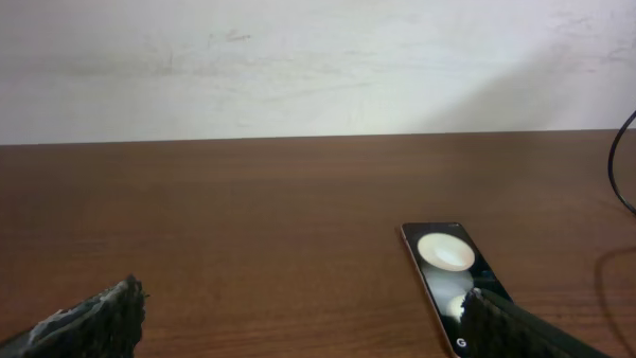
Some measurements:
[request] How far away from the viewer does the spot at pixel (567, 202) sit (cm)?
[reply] It's 45 cm away.
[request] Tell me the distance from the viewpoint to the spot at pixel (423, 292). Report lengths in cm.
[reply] I'd estimate 31 cm.
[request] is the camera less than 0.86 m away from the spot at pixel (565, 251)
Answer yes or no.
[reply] Yes.
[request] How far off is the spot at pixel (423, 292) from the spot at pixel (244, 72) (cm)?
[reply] Around 42 cm.
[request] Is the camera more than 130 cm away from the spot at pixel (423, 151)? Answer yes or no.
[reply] No.
